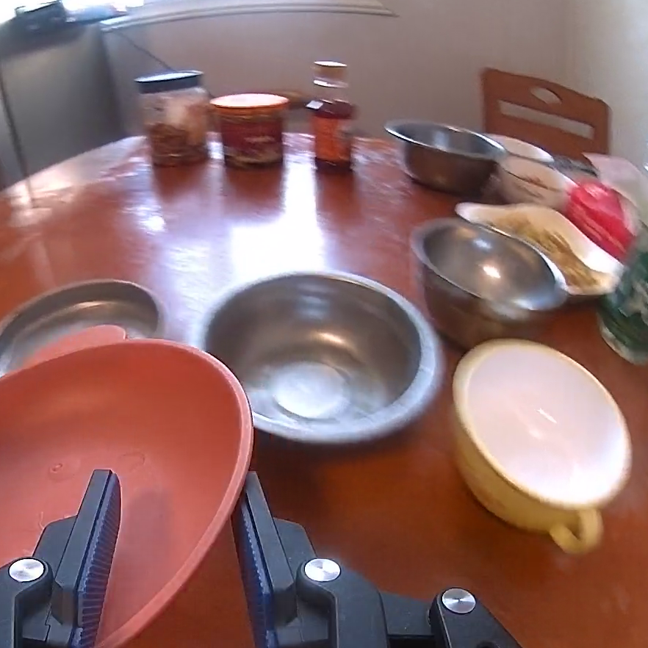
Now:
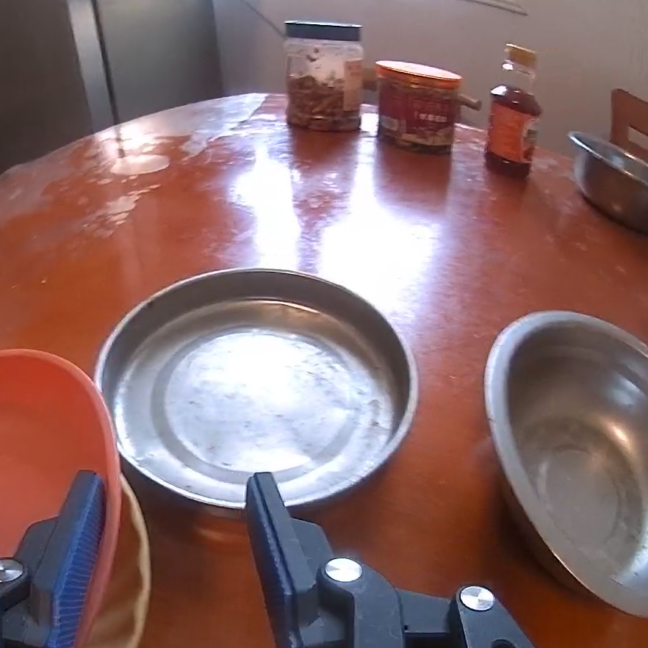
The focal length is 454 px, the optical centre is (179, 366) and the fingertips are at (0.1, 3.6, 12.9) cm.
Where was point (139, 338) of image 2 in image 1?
[7, 345]
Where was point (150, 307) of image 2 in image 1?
[16, 320]
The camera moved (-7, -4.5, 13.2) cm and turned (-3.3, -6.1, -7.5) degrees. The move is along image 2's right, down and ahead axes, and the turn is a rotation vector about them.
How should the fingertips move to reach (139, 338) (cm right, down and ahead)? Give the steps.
Same point in image 1: (7, 345)
Lens distortion: too large to triangulate
Depth ≈ 22.5 cm
Right of the camera = (x − centre x) × depth / focal length = (139 − 179) × 22.5 / 454 = -2.0 cm
Down from the camera = (y − centre y) × depth / focal length = (338 − 366) × 22.5 / 454 = -1.4 cm
From the fingertips = (right, down, depth) − fingertips = (-2.0, -1.4, 22.5) − (0.1, 3.6, 12.9) = (-2.1, -5.0, 9.6) cm
Between the fingers? no
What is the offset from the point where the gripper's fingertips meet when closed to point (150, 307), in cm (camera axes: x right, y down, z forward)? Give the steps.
Same point in image 1: (16, 320)
Lens distortion: too large to triangulate
Depth ≈ 22.8 cm
Right of the camera = (x − centre x) × depth / focal length = (150 − 179) × 22.8 / 454 = -1.5 cm
Down from the camera = (y − centre y) × depth / focal length = (307 − 366) × 22.8 / 454 = -3.0 cm
From the fingertips = (right, down, depth) − fingertips = (-1.5, -3.0, 22.8) − (0.1, 3.6, 12.9) = (-1.6, -6.6, 9.9) cm
Between the fingers? no
